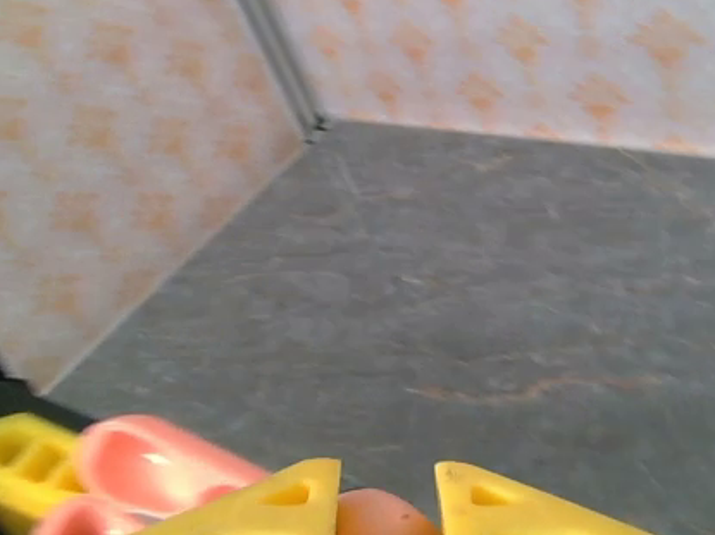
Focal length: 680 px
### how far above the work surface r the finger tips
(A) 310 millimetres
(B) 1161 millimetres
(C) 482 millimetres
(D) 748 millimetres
A

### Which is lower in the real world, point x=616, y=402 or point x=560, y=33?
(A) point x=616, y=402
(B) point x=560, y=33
A

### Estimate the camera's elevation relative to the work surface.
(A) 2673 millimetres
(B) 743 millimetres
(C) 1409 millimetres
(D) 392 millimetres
D

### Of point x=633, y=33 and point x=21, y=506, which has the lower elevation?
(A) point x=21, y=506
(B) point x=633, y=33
B

